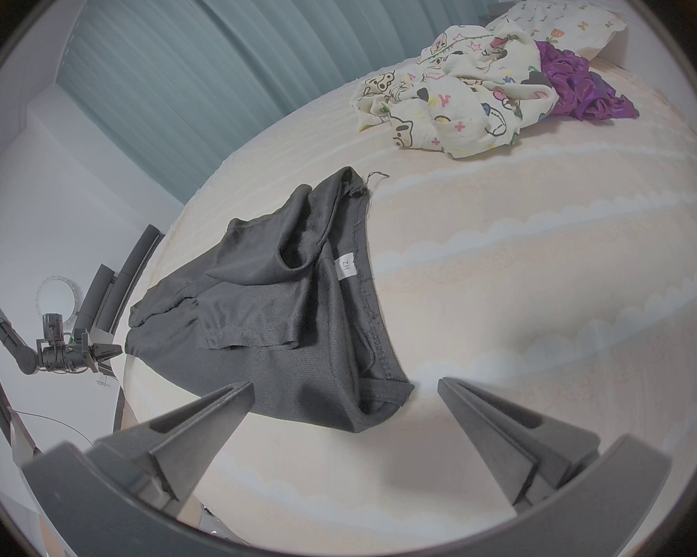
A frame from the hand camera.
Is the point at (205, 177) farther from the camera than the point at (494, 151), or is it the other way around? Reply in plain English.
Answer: My answer is the point at (205, 177).
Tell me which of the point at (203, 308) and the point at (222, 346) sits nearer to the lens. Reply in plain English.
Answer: Pretty sure it's the point at (222, 346).
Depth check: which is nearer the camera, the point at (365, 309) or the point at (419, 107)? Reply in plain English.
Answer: Pretty sure it's the point at (365, 309).
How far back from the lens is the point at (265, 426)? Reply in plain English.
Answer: I'd estimate 4.3 in.
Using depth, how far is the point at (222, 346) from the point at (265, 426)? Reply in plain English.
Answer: Straight line: 3.1 in.
